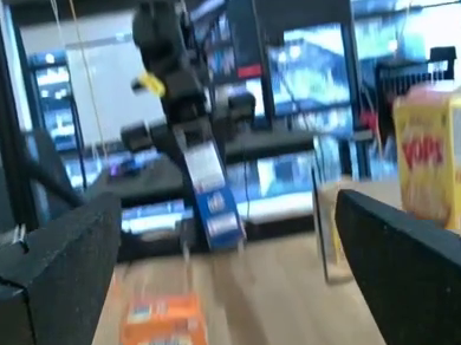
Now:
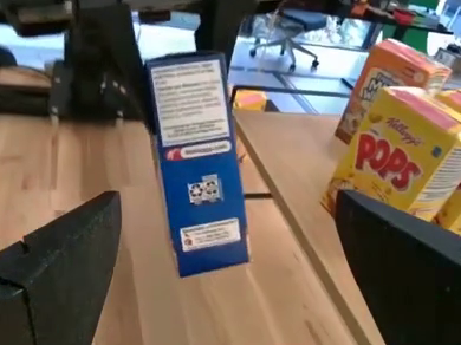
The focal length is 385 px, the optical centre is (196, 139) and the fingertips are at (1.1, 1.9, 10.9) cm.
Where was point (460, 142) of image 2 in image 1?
[452, 103]
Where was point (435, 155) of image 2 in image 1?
[444, 122]
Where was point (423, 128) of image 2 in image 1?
[429, 110]
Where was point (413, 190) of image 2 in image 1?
[447, 158]
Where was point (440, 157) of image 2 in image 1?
[447, 122]
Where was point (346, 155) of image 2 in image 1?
[400, 166]
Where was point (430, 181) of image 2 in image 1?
[453, 143]
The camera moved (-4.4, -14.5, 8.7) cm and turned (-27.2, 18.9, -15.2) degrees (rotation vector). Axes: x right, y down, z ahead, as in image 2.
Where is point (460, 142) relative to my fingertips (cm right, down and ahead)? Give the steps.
In image 1: (452, 103)
Lens distortion: small
Without the rotation = (452, 103) rotated by (27.2, -18.9, 15.2) degrees = (340, -27)
Disparity in y = -27 - 142 = -169 px
Pixels from centre = -27 - 139 = -166 px
Depth = (focal length * move down - pixels from centre * move ahead) / disparity = (385 * (-14.5) - (-166) * 8.7) / (-169) = (-5582.5 - (-1444.2)) / (-169) = -4138.3 / (-169) = 24.5 cm
Right of the camera: about 17.0 cm
Down from the camera: about 0.2 cm
Offset = (right, down, depth) - fingertips = (17.0, 0.2, 24.5) - (1.1, 1.9, 10.9) = (15.9, -1.7, 13.6) cm
Between the fingers? no
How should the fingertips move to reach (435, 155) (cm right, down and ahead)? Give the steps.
In image 1: (444, 122)
Lens distortion: small
Without the rotation = (444, 122) rotated by (27.2, -18.9, 15.2) degrees = (325, -11)
Disparity in y = -11 - 155 = -166 px
Pixels from centre = -11 - 139 = -150 px
Depth = (focal length * move down - pixels from centre * move ahead) / disparity = (385 * (-14.5) - (-150) * 8.7) / (-166) = (-5582.5 - (-1305)) / (-166) = -4277.5 / (-166) = 25.8 cm
Right of the camera: about 16.2 cm
Down from the camera: about 1.1 cm
Offset = (right, down, depth) - fingertips = (16.2, 1.1, 25.8) - (1.1, 1.9, 10.9) = (15.1, -0.8, 14.9) cm
Between the fingers? no
